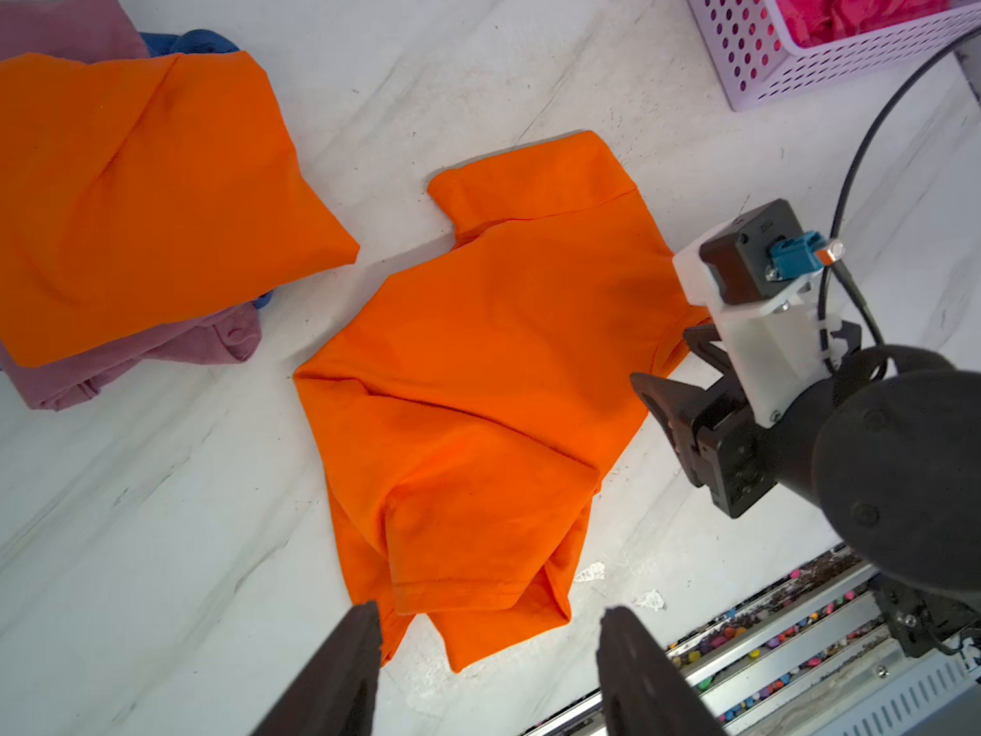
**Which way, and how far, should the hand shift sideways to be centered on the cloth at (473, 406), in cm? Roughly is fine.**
2 centimeters to the left, approximately.

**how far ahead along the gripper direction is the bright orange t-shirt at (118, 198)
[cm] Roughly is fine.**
Roughly 23 centimeters.

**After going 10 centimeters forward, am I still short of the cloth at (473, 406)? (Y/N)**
Y

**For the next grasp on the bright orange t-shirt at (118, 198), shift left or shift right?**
The answer is left.

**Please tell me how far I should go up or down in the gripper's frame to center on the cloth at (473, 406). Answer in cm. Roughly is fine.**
The gripper's vertical error to the cloth at (473, 406), expressed in its own frame, is 8 centimeters down.

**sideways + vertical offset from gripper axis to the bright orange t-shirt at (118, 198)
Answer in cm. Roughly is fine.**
You'd move 24 centimeters to the left and 6 centimeters up.

